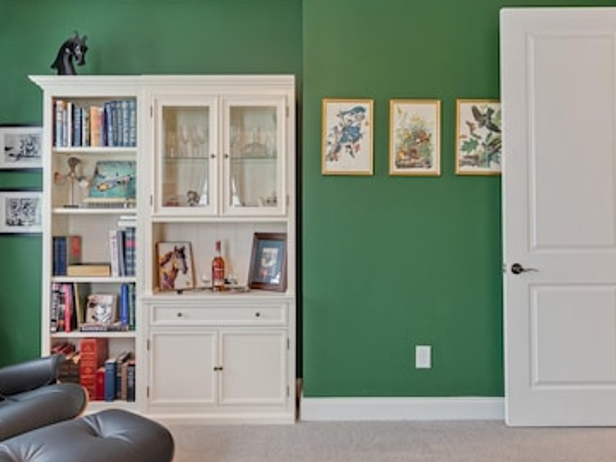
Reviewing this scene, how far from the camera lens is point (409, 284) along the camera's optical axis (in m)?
3.43

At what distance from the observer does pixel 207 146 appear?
11.2ft

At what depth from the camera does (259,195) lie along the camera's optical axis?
3.44m

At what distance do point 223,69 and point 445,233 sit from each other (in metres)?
1.81

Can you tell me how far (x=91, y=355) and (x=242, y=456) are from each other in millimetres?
1235

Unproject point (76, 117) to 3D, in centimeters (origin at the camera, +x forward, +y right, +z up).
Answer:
(345, -145, 71)

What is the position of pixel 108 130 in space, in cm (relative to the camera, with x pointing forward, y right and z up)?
(345, -124, 63)

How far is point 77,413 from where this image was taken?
2579 mm

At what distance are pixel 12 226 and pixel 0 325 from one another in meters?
0.67

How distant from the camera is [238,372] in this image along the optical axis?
3356mm

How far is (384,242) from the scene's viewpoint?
3417 mm

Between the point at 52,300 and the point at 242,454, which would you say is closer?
the point at 242,454

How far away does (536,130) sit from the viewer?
322 centimetres

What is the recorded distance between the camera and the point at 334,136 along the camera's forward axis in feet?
11.1

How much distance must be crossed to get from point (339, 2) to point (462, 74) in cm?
86

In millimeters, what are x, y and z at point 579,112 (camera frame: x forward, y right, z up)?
(3217, 1540, 680)

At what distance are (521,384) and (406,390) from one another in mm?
649

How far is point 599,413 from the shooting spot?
328 cm

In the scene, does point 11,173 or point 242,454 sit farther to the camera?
point 11,173

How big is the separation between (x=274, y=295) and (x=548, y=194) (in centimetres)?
167
